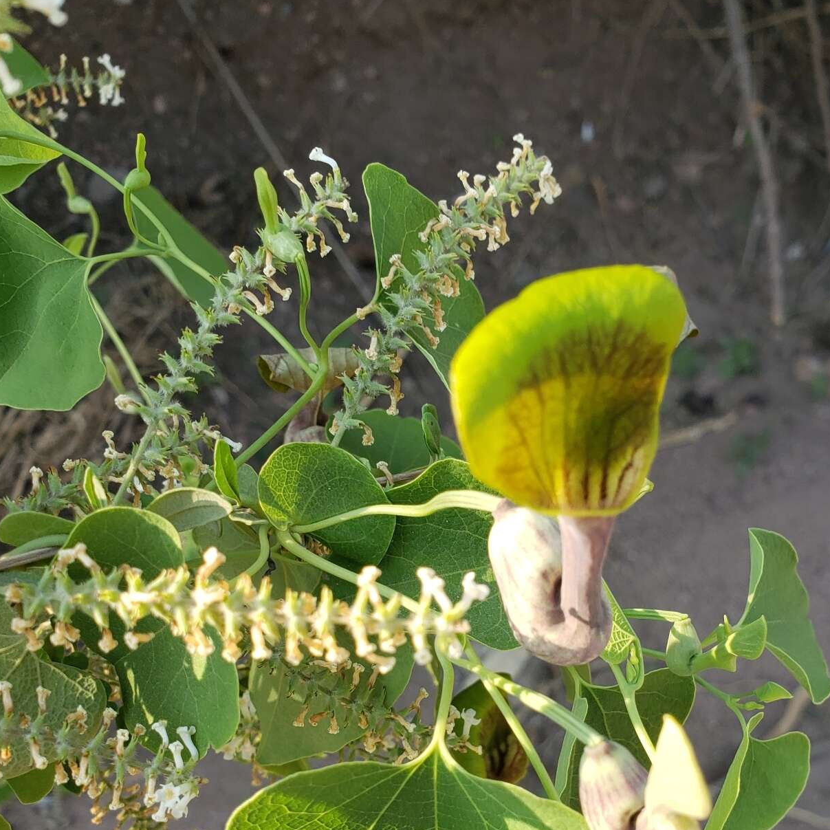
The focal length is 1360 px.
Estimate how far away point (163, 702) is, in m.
0.208
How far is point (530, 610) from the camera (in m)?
0.183
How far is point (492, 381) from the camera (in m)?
0.151
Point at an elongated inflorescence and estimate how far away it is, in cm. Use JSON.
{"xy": [238, 611], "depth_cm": 17.3}
